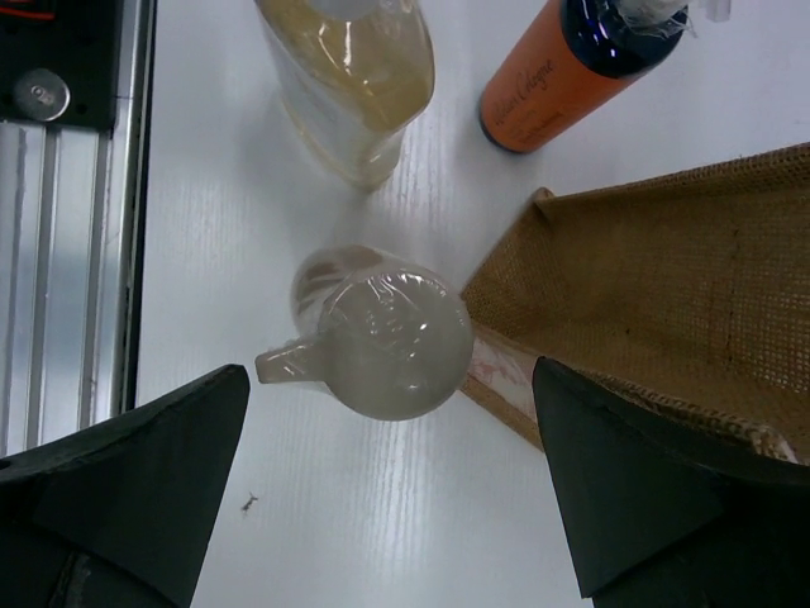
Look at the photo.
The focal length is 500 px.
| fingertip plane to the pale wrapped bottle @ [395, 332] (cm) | 0.9 |
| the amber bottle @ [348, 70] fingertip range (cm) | 11.2 |
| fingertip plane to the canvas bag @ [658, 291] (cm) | 5.4 |
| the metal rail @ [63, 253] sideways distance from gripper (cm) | left 20.3 |
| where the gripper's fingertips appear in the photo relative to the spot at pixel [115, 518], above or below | above |
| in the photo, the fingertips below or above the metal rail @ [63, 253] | below |
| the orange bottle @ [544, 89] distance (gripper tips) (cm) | 17.3 |
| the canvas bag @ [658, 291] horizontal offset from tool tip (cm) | right 10.8 |
